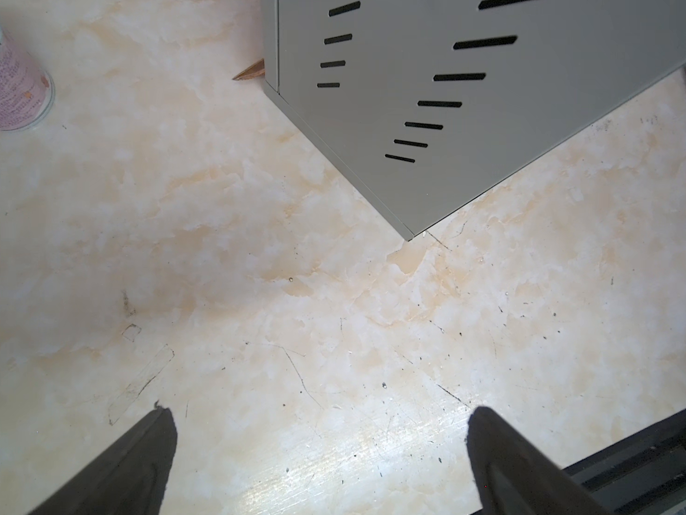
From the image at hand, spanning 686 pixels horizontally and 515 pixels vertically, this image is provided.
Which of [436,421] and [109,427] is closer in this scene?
[109,427]

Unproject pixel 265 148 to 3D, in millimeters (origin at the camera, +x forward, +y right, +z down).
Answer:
(309, -79, -103)

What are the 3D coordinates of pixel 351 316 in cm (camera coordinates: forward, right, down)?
(29.7, 0.7, 5.2)

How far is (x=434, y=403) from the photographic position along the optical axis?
0.299 metres

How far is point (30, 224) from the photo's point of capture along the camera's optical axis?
253mm

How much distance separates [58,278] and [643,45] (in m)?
0.383

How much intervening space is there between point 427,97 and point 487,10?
0.053 meters

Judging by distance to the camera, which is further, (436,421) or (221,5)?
(221,5)

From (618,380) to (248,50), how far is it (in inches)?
19.63

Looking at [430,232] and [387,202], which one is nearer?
[387,202]

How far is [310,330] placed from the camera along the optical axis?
28.7 centimetres

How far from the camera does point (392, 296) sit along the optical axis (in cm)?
30.9

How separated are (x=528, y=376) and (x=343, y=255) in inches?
8.31

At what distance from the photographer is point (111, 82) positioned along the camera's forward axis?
0.948ft

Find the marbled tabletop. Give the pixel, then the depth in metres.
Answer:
(302, 300), 0.291 metres

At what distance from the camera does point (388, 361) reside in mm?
297

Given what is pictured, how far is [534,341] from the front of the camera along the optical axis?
1.083 feet

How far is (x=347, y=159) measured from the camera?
29.4 cm
